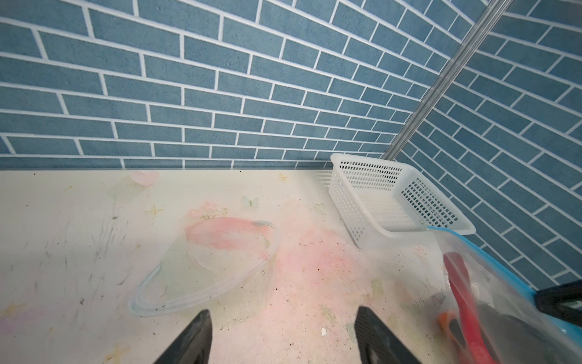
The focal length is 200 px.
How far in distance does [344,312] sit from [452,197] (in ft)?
1.927

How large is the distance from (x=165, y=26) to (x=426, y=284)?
0.720m

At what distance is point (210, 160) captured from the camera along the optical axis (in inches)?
21.43

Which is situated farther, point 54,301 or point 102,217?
point 102,217

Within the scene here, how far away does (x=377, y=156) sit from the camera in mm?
846

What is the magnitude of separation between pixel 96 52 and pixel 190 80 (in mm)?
135

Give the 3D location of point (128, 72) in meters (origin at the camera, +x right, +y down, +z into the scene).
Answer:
(-0.267, -0.205, 0.353)

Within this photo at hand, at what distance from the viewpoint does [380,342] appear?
6.6 cm

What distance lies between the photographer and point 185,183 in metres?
0.464

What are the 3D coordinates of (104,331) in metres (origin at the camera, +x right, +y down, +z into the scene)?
(-0.228, 0.157, 0.259)

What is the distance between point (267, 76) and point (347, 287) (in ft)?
1.481

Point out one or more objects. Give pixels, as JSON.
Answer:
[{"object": "clear round dish", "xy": [205, 277]}, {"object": "bag", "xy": [503, 283]}]

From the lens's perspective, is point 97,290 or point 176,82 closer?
point 97,290

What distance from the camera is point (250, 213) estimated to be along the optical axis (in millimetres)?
466

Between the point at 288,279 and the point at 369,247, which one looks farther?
the point at 369,247

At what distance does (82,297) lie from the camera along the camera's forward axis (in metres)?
0.275

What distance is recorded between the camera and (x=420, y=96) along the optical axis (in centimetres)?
70.2

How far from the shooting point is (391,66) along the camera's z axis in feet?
1.857
